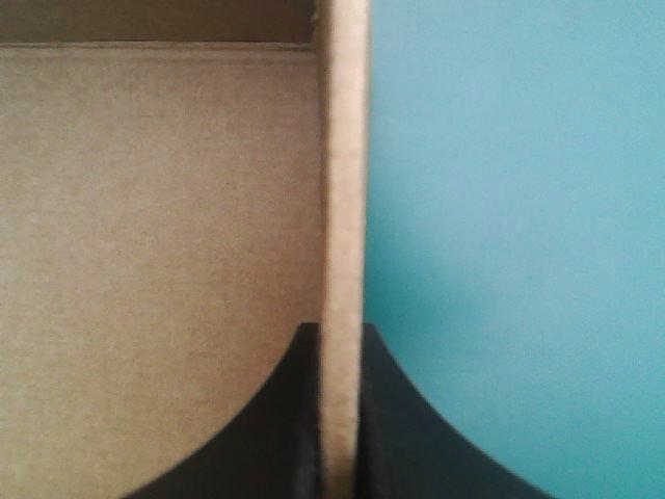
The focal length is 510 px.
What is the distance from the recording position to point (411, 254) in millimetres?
197

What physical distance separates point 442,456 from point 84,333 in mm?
159

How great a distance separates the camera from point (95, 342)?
0.619 ft

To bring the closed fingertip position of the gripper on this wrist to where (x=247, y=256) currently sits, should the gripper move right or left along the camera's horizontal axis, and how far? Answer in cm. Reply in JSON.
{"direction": "left", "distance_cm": 3.1}

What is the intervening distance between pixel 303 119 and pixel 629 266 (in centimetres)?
13.3

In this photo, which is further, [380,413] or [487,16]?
[487,16]

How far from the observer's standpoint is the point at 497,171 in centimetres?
19.4

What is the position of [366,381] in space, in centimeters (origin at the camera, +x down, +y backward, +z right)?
(2.8, -9.1, 0.6)

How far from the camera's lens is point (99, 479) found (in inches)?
7.66

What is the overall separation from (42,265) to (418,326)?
14.0cm

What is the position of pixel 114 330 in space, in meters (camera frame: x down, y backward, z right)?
(0.038, -0.187, -0.078)

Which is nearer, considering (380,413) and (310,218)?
(380,413)

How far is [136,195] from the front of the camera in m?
0.18

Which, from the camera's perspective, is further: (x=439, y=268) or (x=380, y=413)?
(x=439, y=268)

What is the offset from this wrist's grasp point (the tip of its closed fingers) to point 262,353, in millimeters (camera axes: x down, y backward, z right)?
(14, -62, -26)

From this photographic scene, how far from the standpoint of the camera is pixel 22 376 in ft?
0.63

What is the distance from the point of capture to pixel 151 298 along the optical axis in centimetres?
18.5

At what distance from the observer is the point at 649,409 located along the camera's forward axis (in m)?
0.20

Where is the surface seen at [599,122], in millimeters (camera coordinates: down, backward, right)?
(-38, -192, 99)

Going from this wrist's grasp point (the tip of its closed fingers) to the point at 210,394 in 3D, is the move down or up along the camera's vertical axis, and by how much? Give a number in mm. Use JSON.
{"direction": "down", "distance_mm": 29}

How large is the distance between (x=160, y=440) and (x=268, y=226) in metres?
0.09

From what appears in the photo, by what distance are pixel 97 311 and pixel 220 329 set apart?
1.80 inches

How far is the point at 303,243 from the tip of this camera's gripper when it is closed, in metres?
0.06

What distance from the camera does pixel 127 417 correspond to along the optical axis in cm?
19.1

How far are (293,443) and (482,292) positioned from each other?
0.458 ft
